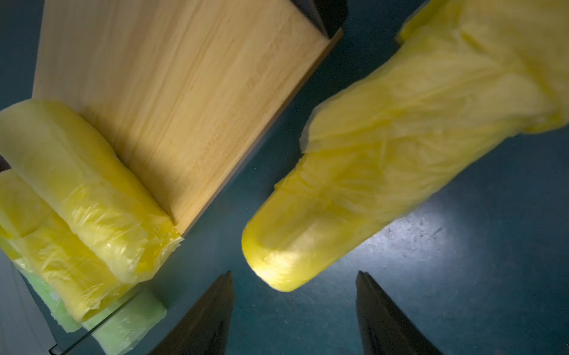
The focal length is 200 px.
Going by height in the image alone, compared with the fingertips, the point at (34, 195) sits higher.
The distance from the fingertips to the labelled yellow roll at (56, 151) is 18 centimeters.
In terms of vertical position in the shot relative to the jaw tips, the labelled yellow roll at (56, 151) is further up.
